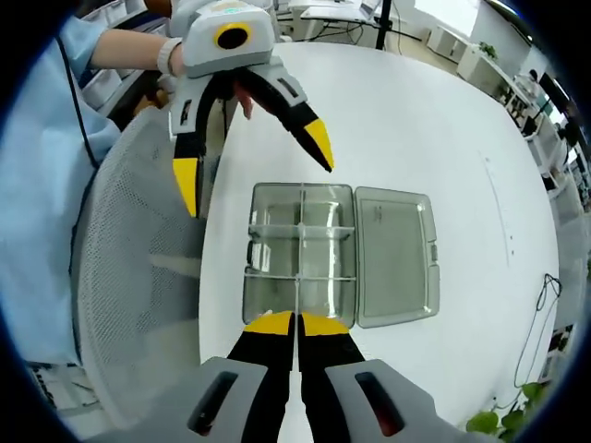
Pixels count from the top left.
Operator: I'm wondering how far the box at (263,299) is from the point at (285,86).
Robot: ~23 centimetres
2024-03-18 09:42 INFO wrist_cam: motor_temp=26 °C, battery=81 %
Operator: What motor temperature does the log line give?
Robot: The log line gives a motor temperature of 26 °C.
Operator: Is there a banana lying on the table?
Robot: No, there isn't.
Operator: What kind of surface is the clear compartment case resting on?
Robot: It is resting on a smooth white tabletop.
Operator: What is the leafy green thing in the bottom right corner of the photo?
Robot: It is a plant.
